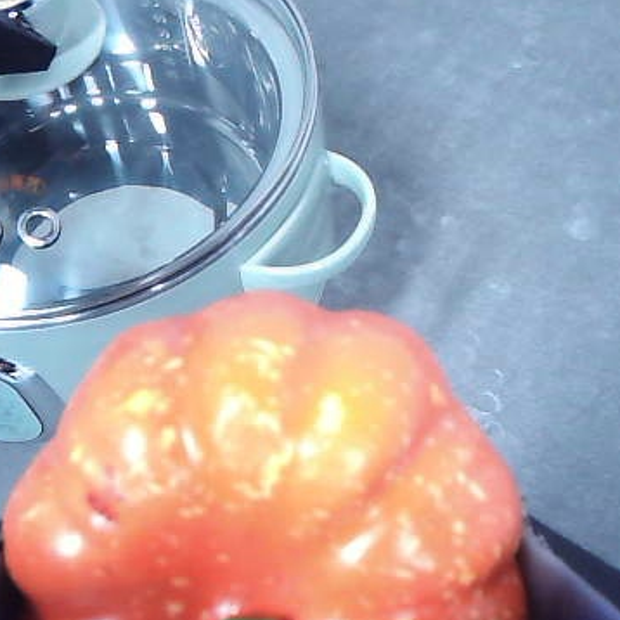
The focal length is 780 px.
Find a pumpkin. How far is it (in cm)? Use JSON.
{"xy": [276, 487], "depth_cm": 9.3}
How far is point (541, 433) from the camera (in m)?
0.402
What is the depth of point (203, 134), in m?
0.455
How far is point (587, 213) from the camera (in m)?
0.465
